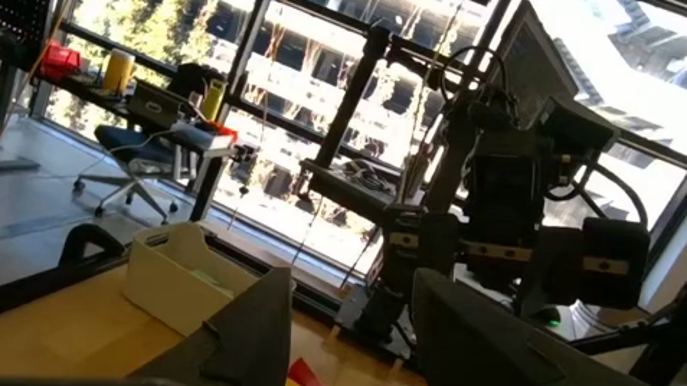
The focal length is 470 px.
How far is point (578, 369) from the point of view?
6.3 cm

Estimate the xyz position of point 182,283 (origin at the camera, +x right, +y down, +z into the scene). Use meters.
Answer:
(-0.192, 0.107, 0.537)

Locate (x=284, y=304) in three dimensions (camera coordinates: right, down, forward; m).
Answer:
(-0.011, 0.021, 0.086)

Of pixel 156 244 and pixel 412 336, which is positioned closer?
pixel 156 244

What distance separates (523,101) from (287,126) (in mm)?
2488

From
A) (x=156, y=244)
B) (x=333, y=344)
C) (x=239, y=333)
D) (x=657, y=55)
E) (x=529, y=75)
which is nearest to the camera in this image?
(x=239, y=333)

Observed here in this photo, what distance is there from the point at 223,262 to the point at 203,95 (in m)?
2.01

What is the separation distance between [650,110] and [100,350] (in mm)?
3706

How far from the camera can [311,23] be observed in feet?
11.25

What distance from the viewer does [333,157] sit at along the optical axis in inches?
52.58

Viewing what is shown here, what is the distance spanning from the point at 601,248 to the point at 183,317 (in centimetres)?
44.0

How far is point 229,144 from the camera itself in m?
2.29

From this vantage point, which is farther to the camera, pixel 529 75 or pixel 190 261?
pixel 529 75

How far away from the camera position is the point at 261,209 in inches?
138.83

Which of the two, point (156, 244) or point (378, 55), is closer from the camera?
point (156, 244)

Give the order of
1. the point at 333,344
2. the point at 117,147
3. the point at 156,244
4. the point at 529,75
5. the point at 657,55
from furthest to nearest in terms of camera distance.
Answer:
the point at 657,55 > the point at 117,147 > the point at 529,75 > the point at 333,344 > the point at 156,244

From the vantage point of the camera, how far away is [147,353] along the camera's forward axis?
1.615 feet

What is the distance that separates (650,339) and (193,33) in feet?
11.61

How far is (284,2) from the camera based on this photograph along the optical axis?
11.234ft

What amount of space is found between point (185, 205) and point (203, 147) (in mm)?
1454

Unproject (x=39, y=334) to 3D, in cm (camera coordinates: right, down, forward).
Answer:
(-31.0, 14.4, 44.3)

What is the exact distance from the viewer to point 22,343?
423 mm

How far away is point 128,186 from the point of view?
3040mm
